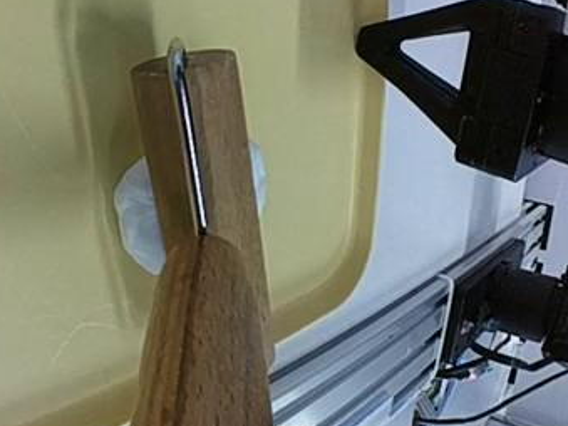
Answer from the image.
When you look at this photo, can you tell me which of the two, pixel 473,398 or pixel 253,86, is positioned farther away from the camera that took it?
Pixel 473,398.
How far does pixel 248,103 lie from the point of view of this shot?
21.7 centimetres.
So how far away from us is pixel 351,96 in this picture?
27.7 centimetres.
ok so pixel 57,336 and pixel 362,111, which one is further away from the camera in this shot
Pixel 362,111.
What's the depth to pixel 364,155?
29.4 centimetres.
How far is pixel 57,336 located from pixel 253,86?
11.8 centimetres.
